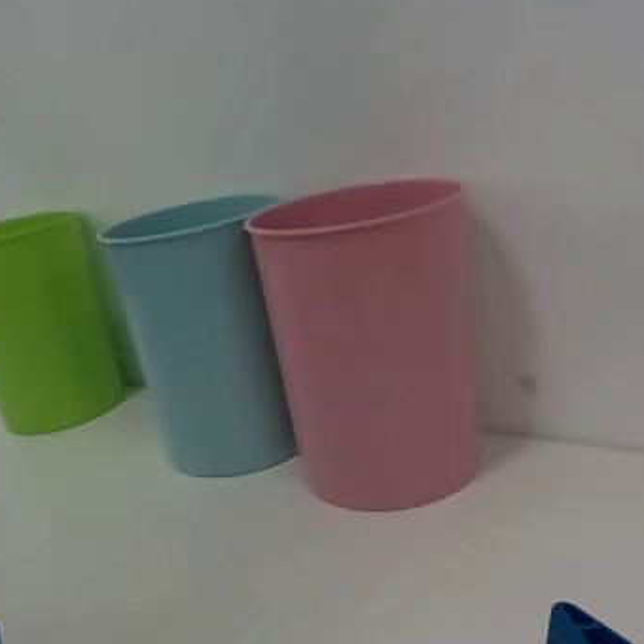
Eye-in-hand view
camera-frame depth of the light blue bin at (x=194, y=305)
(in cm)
I'd say 56.6cm.
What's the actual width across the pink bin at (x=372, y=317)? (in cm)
13.5cm or so.
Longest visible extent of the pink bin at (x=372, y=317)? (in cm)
My estimate is 24.9cm.
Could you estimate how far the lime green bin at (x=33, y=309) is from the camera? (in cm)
The camera is 75.7cm from the lime green bin at (x=33, y=309).
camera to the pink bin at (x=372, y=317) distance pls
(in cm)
Roughly 48.1cm.
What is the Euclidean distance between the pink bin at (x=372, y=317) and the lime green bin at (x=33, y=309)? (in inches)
It comes to 16.4in.
